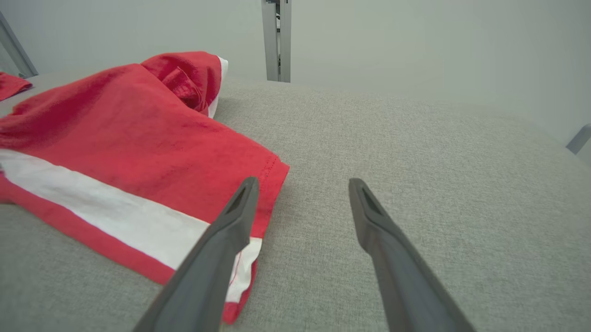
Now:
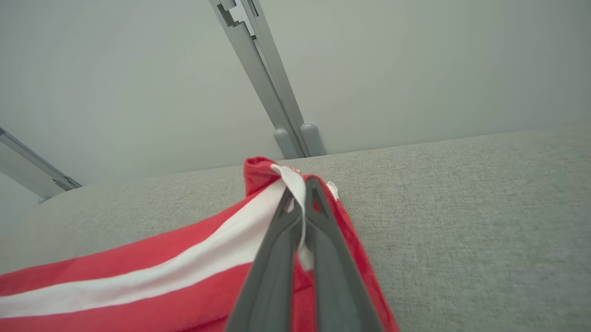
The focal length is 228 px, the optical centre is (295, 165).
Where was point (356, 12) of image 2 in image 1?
[345, 23]
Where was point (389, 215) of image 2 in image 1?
[345, 93]
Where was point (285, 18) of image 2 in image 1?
[303, 10]
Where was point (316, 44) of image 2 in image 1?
[316, 34]
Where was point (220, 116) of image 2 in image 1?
[230, 62]
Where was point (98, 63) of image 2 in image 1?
out of view
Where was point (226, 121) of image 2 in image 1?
[233, 67]
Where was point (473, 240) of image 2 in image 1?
[374, 100]
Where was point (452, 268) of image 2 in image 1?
[364, 103]
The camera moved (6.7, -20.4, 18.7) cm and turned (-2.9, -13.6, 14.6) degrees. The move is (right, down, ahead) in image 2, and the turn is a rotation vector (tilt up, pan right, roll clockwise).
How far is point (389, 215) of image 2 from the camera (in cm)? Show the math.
Same point in image 1: (345, 93)
Lens distortion: small
With the camera's turn undone = (345, 93) rotated by (2.9, 13.6, -14.6) degrees = (383, 55)
Parallax in y = 55 - 215 = -160 px
Pixels from centre = 55 - 165 = -110 px
Depth = (focal length * move down - pixels from centre * move ahead) / parallax = (228 * (-20.4) - (-110) * 18.7) / (-160) = (-4651.2 - (-2057)) / (-160) = -2594.2 / (-160) = 16.2 cm
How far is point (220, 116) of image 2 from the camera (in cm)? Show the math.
Same point in image 1: (230, 62)
Lens distortion: small
With the camera's turn undone = (230, 62) rotated by (2.9, 13.6, -14.6) degrees = (260, 66)
Parallax in y = 66 - 116 = -50 px
Pixels from centre = 66 - 165 = -99 px
Depth = (focal length * move down - pixels from centre * move ahead) / parallax = (228 * (-20.4) - (-99) * 18.7) / (-50) = (-4651.2 - (-1851.3)) / (-50) = -2799.9 / (-50) = 56.0 cm
